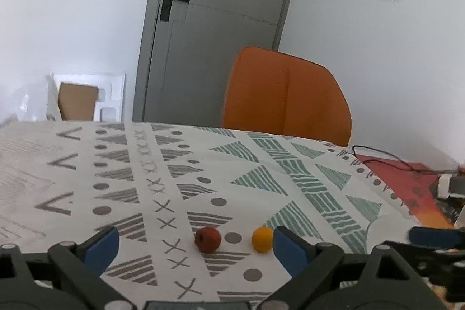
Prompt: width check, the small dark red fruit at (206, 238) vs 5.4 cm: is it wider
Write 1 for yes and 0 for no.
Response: 0

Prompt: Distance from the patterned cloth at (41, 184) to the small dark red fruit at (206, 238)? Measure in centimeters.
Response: 19.6 cm

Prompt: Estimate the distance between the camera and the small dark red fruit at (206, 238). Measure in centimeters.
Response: 23.5 cm

